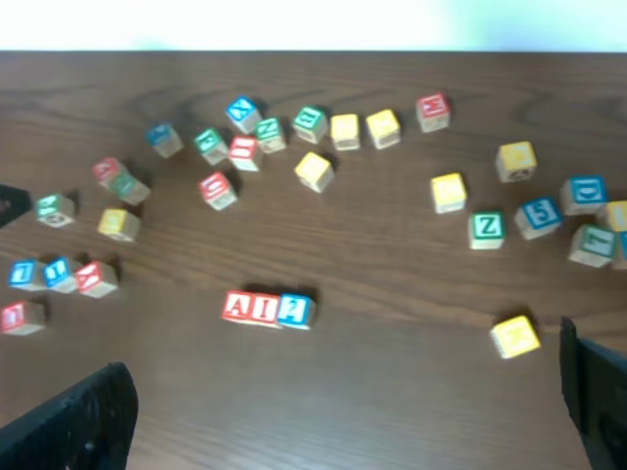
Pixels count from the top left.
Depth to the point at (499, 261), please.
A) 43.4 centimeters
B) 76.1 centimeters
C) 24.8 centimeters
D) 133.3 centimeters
A) 43.4 centimeters
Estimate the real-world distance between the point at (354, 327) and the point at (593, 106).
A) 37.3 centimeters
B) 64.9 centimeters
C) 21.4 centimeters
A) 37.3 centimeters
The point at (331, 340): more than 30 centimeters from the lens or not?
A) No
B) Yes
B) Yes
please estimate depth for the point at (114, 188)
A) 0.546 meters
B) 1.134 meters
A) 0.546 meters
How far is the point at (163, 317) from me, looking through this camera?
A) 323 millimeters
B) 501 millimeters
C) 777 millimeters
B) 501 millimeters
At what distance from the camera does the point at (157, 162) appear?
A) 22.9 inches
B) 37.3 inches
A) 22.9 inches
